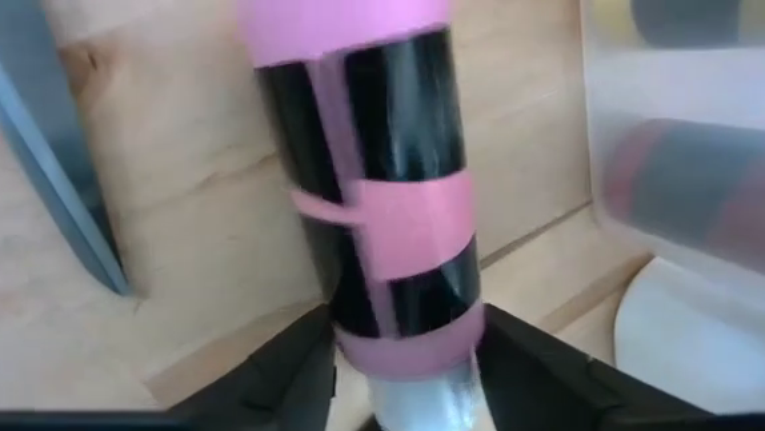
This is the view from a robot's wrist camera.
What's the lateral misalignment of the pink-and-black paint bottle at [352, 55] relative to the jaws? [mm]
12 left
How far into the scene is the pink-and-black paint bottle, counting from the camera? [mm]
60
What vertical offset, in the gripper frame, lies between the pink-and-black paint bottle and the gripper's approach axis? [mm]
60 up
